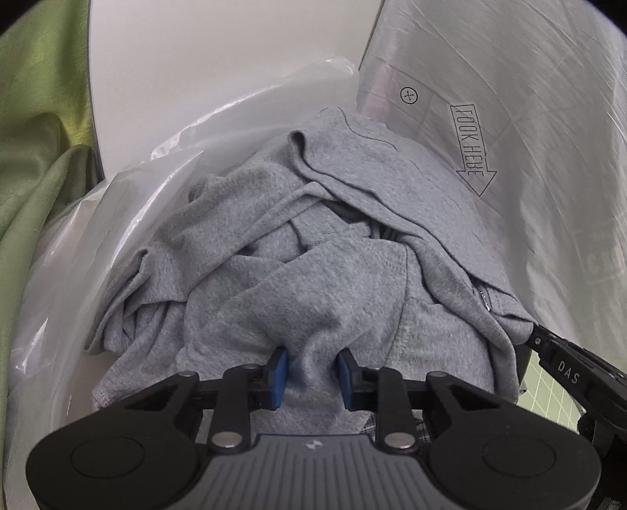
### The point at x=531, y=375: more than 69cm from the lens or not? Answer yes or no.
No.

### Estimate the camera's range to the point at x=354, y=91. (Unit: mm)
301mm.

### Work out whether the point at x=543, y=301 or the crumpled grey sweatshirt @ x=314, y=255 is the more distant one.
The point at x=543, y=301.

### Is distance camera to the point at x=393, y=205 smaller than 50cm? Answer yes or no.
Yes.

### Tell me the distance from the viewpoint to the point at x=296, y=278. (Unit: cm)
14.2cm.

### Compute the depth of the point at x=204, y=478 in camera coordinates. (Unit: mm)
48mm.

